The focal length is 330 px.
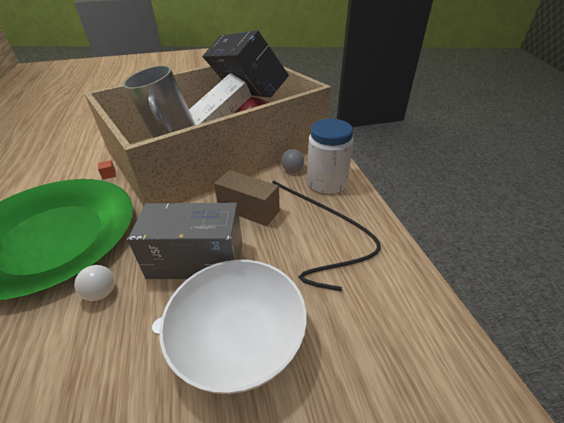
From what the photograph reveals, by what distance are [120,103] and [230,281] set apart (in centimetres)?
46.2

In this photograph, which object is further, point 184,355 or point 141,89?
point 141,89

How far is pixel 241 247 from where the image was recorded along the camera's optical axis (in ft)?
1.532

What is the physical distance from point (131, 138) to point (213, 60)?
0.240 meters

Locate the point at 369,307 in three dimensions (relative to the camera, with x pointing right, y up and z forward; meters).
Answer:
(0.105, -0.116, 0.395)

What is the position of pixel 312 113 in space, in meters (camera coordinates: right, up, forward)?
(0.058, 0.187, 0.623)

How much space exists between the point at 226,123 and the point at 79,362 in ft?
1.214

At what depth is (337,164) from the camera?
1.701 ft

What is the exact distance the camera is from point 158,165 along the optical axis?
19.32 inches

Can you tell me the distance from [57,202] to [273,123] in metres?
0.385

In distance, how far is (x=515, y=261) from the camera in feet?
4.176

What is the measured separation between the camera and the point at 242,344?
1.175 feet

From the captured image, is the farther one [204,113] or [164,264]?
[204,113]

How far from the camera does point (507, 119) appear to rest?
7.201 ft

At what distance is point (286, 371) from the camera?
340mm

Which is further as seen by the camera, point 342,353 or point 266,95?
point 266,95

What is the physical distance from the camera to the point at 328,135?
1.621 feet
